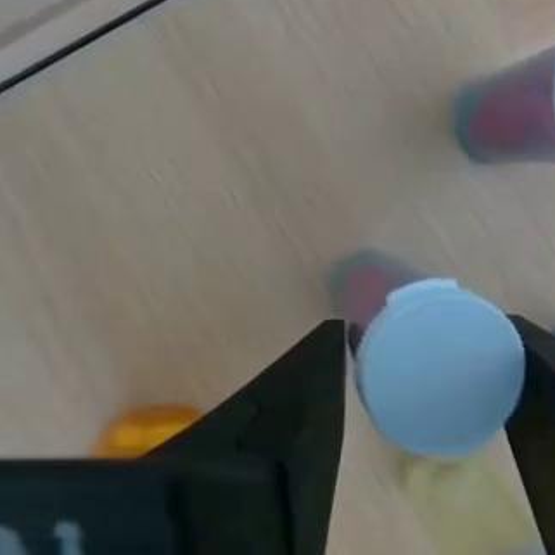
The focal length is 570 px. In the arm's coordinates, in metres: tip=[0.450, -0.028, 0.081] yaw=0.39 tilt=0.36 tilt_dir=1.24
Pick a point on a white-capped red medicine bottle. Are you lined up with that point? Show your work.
White-capped red medicine bottle: at (436, 362)
Where the gripper would land: (419, 341)
Offset right in the image ≈ -0.006 m, ignoring height (the point only appears right of the landing spot because of the viewpoint)
Offset up in the image ≈ 0.005 m, ignoring height (the point only appears below the landing spot because of the viewpoint)
Image right, in the arm's axes = (cos(yaw), sin(yaw)) = (cos(0.39), sin(0.39)) = (0.925, 0.380)
Image up, in the arm's axes = (-sin(yaw), cos(yaw)) = (-0.380, 0.925)
Move = offset right · image right + offset up · image up = -0.006 · (0.925, 0.380) + 0.005 · (-0.380, 0.925) = (-0.007, 0.002) m
Target = tip + move = (0.450, -0.028) + (-0.007, 0.002) = (0.443, -0.026) m
Length of the move = √((-0.007)² + 0.002²) = 0.007 m
Lined up (within 0.02 m)? 0.007 < 0.02, so yes
